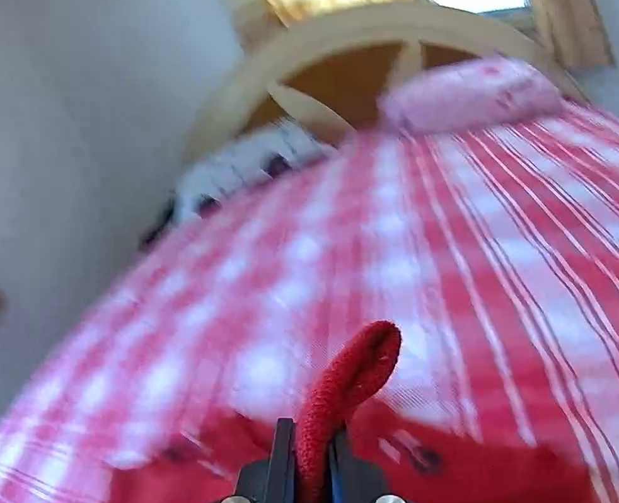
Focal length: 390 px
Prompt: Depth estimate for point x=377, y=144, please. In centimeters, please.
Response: 118.8 centimeters from the camera.

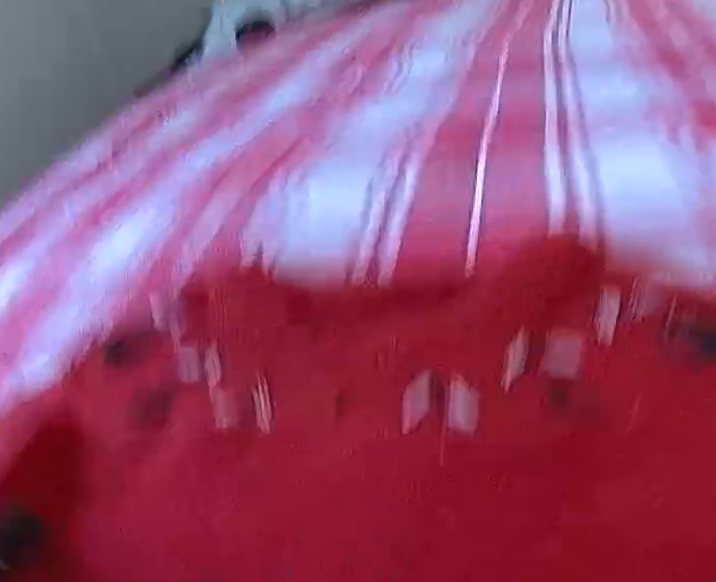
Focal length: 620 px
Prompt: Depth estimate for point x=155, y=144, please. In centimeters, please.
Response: 62.1 centimeters from the camera.

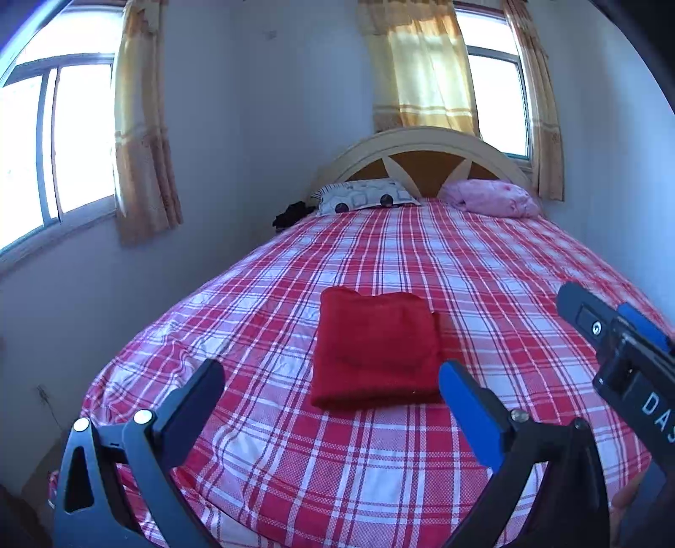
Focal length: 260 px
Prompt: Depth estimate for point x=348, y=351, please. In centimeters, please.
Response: 35.0 centimeters from the camera.

